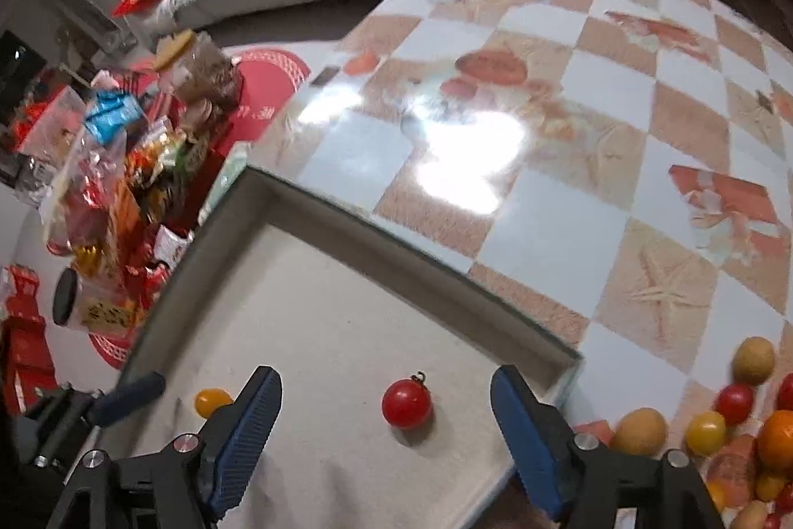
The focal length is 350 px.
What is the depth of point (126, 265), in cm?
47.5
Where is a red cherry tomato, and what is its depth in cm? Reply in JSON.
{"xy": [407, 398], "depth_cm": 14.2}
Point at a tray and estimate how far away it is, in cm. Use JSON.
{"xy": [287, 282], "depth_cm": 20.0}
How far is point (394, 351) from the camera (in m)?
0.169
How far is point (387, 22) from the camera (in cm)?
25.4
